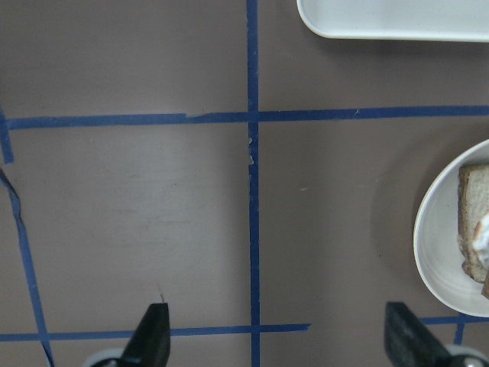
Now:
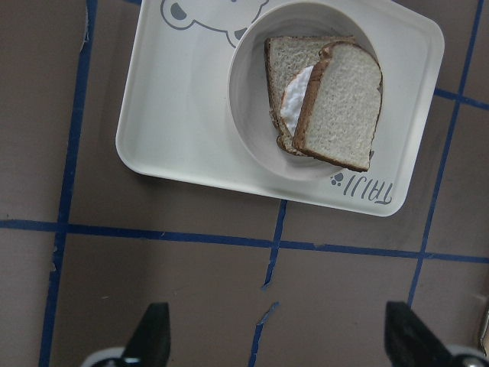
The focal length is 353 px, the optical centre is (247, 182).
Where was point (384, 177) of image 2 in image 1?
out of view
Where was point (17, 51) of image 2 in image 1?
out of view
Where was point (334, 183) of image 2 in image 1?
out of view
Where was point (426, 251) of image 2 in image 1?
out of view
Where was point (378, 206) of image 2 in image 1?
out of view
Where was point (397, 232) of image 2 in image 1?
out of view
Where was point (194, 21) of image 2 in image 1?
out of view
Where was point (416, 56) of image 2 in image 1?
out of view
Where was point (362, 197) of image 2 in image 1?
out of view
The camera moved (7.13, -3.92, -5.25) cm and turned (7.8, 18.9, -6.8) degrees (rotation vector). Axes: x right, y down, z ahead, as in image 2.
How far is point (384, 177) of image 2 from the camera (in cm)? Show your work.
In image 1: out of view, so can't triangulate
Depth ≈ 49.7 cm
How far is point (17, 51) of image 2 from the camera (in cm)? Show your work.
In image 1: out of view, so can't triangulate
Depth ≈ 33.4 cm
